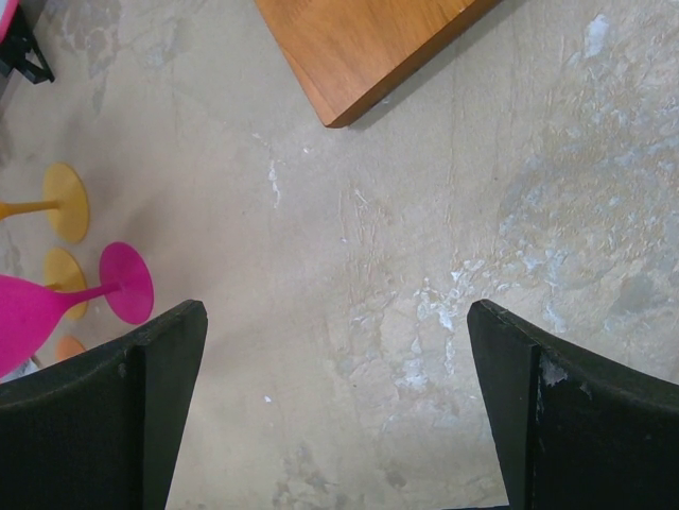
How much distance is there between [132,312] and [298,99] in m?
0.253

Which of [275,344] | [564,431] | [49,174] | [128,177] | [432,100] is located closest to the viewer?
[564,431]

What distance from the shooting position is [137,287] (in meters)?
0.396

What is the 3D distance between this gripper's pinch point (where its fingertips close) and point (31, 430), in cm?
9.5

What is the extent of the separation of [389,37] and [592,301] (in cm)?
15.6

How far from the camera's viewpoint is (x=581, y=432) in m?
0.080

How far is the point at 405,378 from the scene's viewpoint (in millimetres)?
276

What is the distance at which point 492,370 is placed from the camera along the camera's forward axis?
0.128m

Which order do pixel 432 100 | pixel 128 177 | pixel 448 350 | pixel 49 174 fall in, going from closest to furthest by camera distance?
pixel 432 100
pixel 448 350
pixel 128 177
pixel 49 174

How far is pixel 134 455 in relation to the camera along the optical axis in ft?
0.319

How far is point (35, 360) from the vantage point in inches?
20.81

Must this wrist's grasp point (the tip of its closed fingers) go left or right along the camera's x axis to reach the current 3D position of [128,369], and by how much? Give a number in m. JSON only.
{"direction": "left", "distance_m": 0.043}

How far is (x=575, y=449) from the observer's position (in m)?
0.083

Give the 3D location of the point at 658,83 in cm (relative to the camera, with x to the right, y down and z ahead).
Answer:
(12.9, -6.9, 18.5)

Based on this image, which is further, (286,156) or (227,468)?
(227,468)

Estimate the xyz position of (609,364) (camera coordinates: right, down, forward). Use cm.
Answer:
(5.5, 2.2, 9.2)

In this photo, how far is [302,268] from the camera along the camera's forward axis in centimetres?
29.9

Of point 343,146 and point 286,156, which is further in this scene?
point 286,156

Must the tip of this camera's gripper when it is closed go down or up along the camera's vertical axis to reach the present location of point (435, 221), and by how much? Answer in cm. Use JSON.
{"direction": "up", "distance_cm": 3.5}

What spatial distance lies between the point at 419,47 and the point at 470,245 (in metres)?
0.099

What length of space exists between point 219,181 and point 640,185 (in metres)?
0.249

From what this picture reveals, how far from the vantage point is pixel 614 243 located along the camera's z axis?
204 millimetres

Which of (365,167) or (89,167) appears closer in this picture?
(365,167)

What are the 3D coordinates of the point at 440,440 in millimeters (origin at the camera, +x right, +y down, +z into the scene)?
(60, 110, 271)

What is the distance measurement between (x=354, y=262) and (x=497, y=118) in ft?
0.368

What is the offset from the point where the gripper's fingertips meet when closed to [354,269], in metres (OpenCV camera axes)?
(0.010, -0.009, 0.129)

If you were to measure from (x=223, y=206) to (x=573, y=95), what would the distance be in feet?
0.738
